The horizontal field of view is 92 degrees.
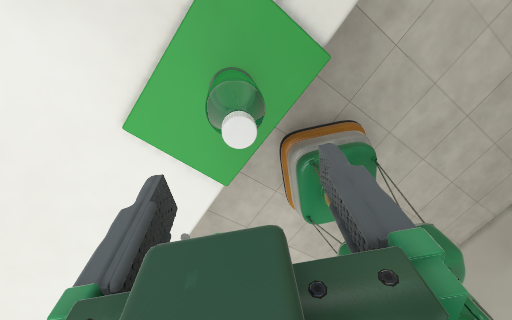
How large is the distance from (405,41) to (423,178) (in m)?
0.89

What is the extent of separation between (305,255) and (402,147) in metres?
0.99

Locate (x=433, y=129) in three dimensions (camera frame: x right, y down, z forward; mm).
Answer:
(1041, -179, 1463)

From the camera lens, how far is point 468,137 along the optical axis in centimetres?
151.7

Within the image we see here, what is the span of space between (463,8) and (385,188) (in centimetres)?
101.5

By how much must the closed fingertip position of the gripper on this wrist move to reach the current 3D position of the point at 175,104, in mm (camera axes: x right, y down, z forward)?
(-115, -96, 223)

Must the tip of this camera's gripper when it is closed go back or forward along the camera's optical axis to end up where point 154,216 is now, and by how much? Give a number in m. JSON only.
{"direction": "back", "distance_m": 0.028}

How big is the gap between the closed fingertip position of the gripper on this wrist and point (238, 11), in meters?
0.28

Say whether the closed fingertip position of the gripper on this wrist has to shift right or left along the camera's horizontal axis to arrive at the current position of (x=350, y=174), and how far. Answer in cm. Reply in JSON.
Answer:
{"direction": "right", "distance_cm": 5.2}

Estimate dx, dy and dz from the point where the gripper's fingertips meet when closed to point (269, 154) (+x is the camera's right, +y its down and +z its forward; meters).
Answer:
(0.084, -0.043, 1.255)

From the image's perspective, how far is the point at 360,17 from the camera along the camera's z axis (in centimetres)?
114.5

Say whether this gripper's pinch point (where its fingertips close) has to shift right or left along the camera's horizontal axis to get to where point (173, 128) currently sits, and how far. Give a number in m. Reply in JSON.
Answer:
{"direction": "left", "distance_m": 0.124}

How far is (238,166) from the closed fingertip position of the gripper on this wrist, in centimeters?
28.5

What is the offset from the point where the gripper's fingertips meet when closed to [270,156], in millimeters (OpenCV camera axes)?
(90, -31, 1261)

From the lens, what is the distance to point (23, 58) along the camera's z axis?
0.34 meters

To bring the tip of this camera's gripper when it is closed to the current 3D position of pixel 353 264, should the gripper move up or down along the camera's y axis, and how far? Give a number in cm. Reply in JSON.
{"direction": "down", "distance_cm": 1.7}

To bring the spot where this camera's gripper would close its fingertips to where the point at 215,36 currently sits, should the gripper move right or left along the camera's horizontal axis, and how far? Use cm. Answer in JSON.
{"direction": "left", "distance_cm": 4.9}

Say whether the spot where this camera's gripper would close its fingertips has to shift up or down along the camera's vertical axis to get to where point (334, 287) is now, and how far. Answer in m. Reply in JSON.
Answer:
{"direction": "down", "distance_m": 0.020}

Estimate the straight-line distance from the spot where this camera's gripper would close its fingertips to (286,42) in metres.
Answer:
0.28

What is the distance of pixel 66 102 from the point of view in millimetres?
374
